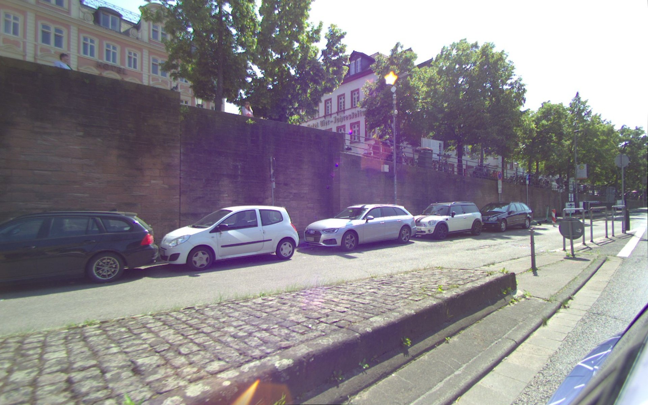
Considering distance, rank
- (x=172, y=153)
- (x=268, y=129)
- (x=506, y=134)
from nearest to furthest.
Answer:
(x=172, y=153) → (x=268, y=129) → (x=506, y=134)

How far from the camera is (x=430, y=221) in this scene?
1361 cm

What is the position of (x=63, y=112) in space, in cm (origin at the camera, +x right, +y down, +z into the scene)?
(-693, -223, 905)

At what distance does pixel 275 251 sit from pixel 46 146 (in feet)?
21.5

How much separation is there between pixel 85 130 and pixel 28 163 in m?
1.54

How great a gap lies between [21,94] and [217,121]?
5131 millimetres

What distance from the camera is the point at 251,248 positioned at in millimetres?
8707

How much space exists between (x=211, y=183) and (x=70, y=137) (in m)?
4.01

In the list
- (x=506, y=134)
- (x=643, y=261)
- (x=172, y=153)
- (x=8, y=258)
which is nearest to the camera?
(x=8, y=258)

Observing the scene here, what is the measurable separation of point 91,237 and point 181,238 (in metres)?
1.76

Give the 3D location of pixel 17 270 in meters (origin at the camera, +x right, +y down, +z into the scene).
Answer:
(-5.44, 1.24, 6.02)

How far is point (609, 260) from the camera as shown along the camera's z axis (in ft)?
27.9

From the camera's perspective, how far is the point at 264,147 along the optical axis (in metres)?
12.7

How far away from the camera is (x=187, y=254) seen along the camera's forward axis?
7738 millimetres

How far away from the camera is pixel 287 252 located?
9.36 meters

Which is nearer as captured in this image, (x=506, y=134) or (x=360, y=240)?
(x=360, y=240)

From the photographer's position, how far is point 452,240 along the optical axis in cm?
1304

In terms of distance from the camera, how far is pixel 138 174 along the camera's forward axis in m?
10.1

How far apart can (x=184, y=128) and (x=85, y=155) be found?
288 centimetres

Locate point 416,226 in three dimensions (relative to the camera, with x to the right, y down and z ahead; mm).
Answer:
(3751, 1023, 12967)

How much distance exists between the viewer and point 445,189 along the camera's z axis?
18.6 metres

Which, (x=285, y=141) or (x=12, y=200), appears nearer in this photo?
(x=12, y=200)

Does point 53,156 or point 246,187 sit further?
point 246,187
